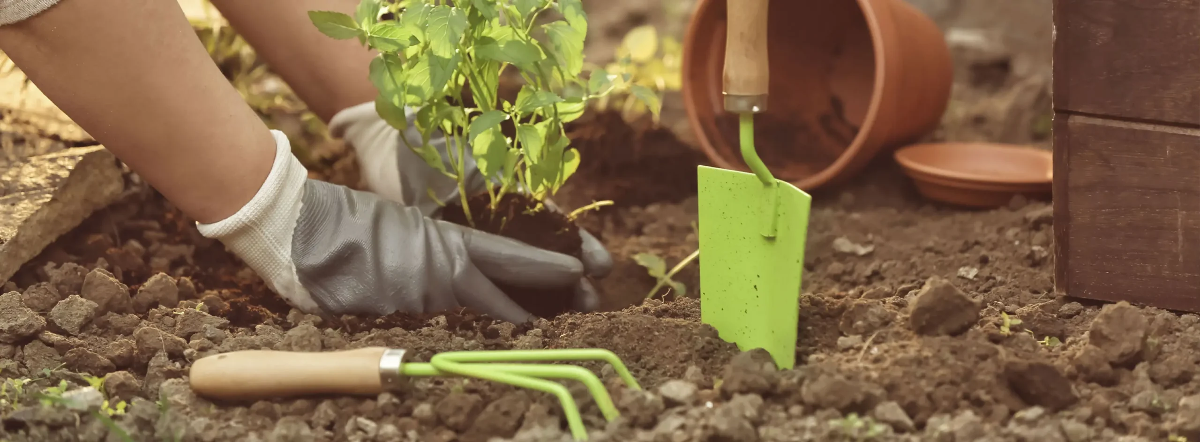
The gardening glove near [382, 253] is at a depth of 85 centimeters.
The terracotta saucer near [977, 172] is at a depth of 116 centimeters.
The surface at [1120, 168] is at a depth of 80 centimeters.
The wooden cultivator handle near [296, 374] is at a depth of 73 centimeters.
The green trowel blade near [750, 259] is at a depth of 78 centimeters.
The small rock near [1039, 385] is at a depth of 71 centimeters.
